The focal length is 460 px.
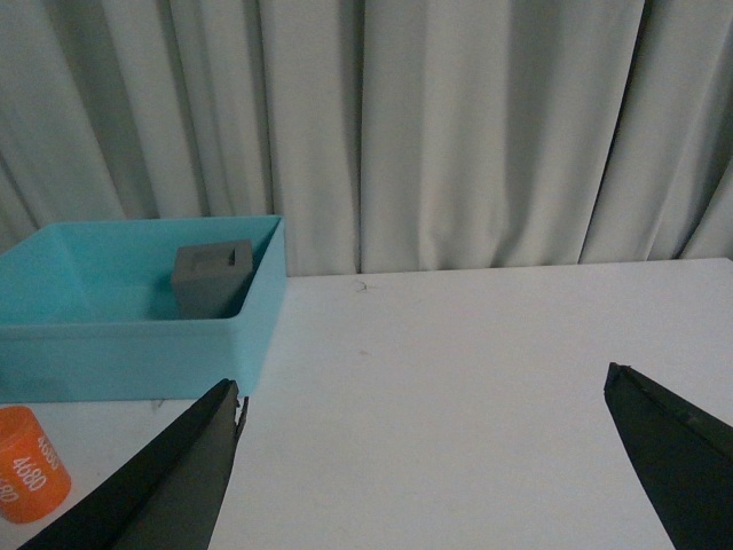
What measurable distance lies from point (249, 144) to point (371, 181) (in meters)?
0.158

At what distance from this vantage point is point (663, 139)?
0.550m

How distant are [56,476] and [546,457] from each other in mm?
404

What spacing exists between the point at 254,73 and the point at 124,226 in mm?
263

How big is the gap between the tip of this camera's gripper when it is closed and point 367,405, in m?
0.366

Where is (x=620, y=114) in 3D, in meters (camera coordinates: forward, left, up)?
(0.547, -0.306, 0.202)

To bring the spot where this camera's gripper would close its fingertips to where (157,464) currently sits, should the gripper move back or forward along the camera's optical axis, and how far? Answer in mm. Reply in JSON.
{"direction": "back", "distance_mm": 28}

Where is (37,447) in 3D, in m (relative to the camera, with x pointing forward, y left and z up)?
(0.338, 0.247, -0.125)

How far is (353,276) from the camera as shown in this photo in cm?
66.3

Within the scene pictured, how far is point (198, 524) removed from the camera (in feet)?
0.267

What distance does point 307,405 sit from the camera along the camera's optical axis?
0.454 metres

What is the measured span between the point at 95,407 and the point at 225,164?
1.009 feet

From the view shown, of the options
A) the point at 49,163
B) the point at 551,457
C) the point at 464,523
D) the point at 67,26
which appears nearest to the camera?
the point at 464,523

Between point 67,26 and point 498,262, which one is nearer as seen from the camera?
point 67,26

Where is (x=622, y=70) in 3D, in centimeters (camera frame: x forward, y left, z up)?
(50.5, -28.5, 23.5)

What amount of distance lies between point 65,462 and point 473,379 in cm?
39.1

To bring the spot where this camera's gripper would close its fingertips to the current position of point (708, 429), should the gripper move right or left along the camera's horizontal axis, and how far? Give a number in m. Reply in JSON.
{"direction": "right", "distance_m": 0.050}

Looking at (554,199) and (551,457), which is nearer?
(551,457)

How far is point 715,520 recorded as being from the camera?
7.4 cm

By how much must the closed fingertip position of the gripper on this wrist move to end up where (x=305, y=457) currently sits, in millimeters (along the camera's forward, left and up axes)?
(301, 63, -134)

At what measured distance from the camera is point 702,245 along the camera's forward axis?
0.653 m

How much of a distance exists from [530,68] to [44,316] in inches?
26.22

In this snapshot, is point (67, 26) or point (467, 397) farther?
point (67, 26)

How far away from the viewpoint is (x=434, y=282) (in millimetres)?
644

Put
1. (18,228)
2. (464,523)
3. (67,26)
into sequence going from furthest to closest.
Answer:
(18,228)
(67,26)
(464,523)

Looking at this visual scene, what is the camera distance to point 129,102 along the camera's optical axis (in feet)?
1.699

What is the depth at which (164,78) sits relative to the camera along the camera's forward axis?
510 millimetres
